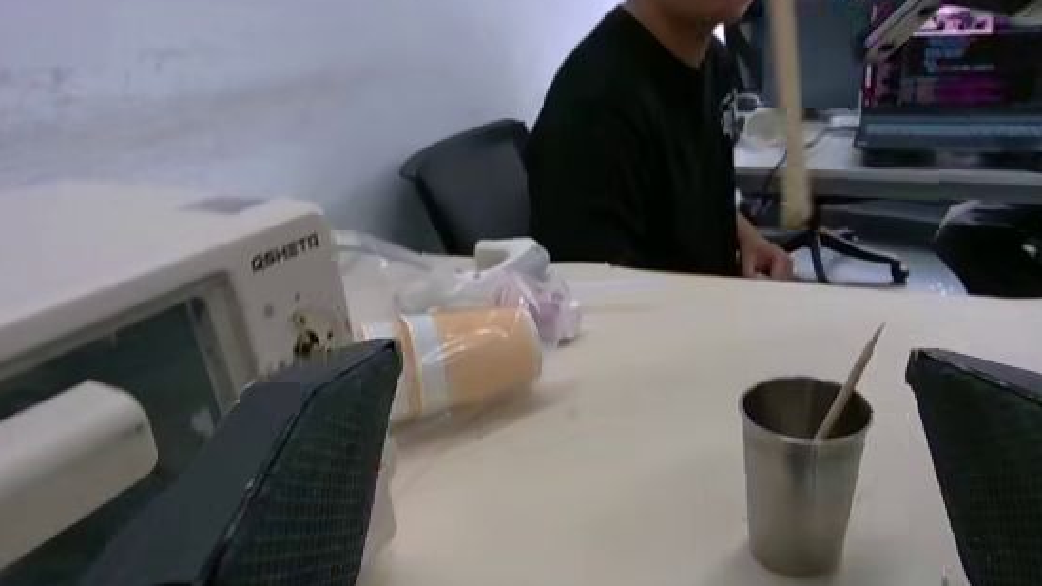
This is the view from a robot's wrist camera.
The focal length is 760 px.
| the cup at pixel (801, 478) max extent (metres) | 0.10 |
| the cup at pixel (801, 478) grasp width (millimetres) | 51 |
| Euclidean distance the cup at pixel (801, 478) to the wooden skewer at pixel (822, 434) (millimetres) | 32 |
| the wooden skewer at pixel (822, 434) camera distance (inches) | 14 |
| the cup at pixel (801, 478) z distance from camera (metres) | 0.34 |
